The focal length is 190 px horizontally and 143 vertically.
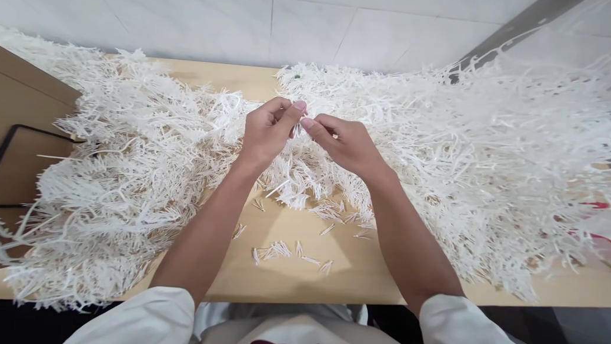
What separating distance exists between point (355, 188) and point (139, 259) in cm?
38.4

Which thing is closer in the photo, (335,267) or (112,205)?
(112,205)

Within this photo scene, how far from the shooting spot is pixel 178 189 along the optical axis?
0.969 feet

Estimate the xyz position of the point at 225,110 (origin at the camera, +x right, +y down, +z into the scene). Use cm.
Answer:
(-14.0, -14.4, 29.8)

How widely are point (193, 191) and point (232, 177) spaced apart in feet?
0.449

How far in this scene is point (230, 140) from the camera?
30.4 cm

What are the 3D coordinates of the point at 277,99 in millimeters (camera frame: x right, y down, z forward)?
(-33, -117, 214)

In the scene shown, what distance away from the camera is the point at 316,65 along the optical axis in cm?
42.8

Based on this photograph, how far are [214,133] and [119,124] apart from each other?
16.8cm

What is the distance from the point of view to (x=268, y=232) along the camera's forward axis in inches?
12.76

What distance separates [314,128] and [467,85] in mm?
285

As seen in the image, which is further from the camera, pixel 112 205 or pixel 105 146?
pixel 105 146

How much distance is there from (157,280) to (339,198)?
0.973 feet

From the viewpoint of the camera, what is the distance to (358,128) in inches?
8.60

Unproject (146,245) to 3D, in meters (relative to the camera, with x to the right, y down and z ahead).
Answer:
(-0.251, 0.155, 0.276)

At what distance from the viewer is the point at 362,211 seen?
0.363m

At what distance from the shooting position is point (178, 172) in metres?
0.301

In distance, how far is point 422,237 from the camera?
0.268 meters

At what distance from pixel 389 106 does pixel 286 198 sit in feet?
0.959

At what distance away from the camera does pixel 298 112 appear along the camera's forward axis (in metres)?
0.222
